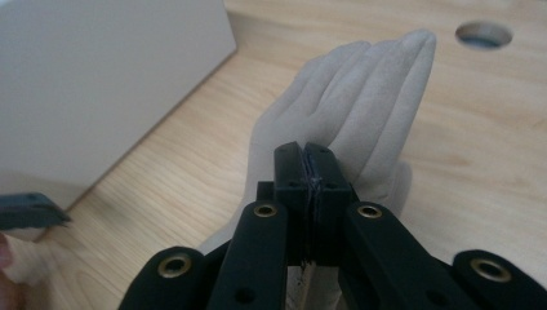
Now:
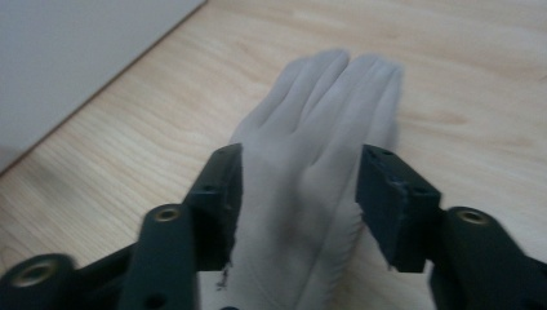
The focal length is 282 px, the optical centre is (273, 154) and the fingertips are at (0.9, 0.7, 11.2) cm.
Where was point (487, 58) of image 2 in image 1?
[485, 106]
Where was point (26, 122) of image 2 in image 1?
[92, 163]
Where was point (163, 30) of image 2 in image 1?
[200, 77]
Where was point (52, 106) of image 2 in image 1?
[112, 148]
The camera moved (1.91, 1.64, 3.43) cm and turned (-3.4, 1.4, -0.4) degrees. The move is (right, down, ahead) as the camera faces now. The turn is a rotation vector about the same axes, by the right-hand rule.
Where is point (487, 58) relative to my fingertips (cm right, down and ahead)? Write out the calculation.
Match in image 1: (485, 106)
Lens distortion: small
With the camera's turn undone = (485, 106) rotated by (3.4, -1.4, 0.4) degrees = (477, 91)
Disparity in y = 91 − 58 = 33 px
Pixels from centre = 91 − 154 = -63 px
Depth = (focal length × move down − pixels from centre × move ahead) / disparity = (282 × 1.64 − (-63) × 3.43) / 33 = (462.48 − (-216.09)) / 33 = 678.57 / 33 = 20.6 cm
Right of the camera ≈ 15.9 cm
Down from the camera ≈ -7.1 cm
Offset = (right, down, depth) − fingertips = (15.9, -7.1, 20.6) − (0.9, 0.7, 11.2) = (15.0, -7.8, 9.4) cm
Between the fingers? no
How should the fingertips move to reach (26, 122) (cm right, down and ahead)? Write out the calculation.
Match in image 1: (92, 163)
Lens distortion: small
With the camera's turn undone = (92, 163) rotated by (3.4, -1.4, 0.4) degrees = (82, 145)
Disparity in x = 82 − 26 = 56 px
Pixels from centre = 82 − 273 = -191 px
Depth = (focal length × move right − pixels from centre × move ahead) / disparity = (282 × 1.91 − (-191) × 3.43) / 56 = (538.62 − (-655.13)) / 56 = 1193.75 / 56 = 21.3 cm
Right of the camera ≈ -18.9 cm
Down from the camera ≈ -2.5 cm
Offset = (right, down, depth) − fingertips = (-18.9, -2.5, 21.3) − (0.9, 0.7, 11.2) = (-19.8, -3.2, 10.1) cm
Between the fingers? no
